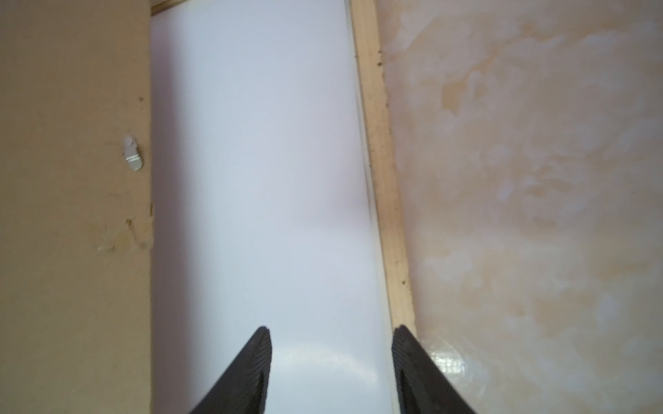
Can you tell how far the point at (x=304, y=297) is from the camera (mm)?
Approx. 176mm.
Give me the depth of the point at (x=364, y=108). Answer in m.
Approx. 0.150m.
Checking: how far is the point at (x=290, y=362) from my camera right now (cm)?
Approx. 18.0cm.
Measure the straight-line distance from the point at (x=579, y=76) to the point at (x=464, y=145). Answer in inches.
Approx. 2.7in.
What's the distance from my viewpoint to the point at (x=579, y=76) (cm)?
Approx. 13.3cm.
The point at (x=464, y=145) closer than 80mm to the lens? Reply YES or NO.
NO.
